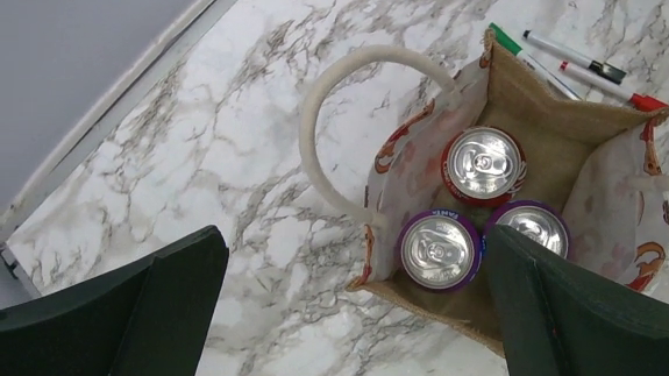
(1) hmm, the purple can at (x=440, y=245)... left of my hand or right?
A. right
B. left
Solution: A
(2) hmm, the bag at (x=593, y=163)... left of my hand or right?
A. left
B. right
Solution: B
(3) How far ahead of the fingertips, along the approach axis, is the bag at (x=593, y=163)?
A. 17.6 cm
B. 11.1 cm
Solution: A
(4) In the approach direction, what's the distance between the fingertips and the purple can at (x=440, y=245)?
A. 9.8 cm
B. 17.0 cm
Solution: A
